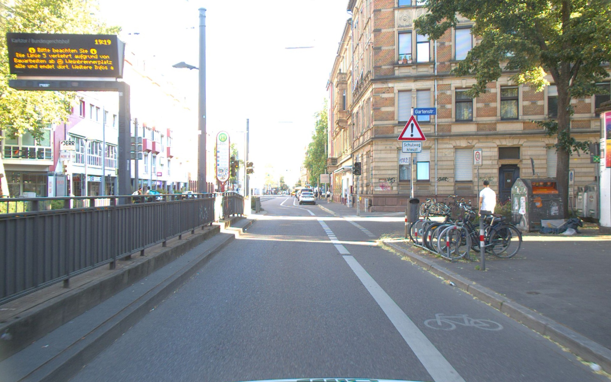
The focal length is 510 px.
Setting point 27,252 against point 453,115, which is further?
point 453,115

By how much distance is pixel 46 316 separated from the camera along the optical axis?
4.73 m

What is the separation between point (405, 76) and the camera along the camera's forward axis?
33.9m

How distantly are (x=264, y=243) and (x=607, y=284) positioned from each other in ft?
30.8

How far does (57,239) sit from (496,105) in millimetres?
31232

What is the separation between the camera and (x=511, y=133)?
3205 centimetres

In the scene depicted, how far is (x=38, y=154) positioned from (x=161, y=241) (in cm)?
3554

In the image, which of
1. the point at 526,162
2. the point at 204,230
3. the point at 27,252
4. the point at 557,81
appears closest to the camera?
the point at 27,252

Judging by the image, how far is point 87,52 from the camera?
7.79 m

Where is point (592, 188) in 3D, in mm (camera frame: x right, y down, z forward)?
(11213, 26, 20411)

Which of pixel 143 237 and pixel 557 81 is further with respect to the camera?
pixel 557 81

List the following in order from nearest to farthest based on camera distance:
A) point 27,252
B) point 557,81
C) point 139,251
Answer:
point 27,252 < point 139,251 < point 557,81

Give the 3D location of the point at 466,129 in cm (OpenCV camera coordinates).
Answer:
(994, -357, 3286)

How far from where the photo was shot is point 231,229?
1794cm

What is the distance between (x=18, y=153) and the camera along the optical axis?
127 ft

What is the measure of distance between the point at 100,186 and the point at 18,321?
51524 millimetres

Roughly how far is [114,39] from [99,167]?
1863 inches

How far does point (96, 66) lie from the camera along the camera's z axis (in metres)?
7.85

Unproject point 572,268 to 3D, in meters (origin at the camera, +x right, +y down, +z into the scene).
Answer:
(4.70, 1.37, 9.20)

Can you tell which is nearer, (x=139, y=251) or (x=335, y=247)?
(x=139, y=251)

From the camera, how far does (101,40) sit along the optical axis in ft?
25.6

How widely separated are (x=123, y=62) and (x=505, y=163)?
28.3 meters

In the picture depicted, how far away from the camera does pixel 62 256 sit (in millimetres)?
5411
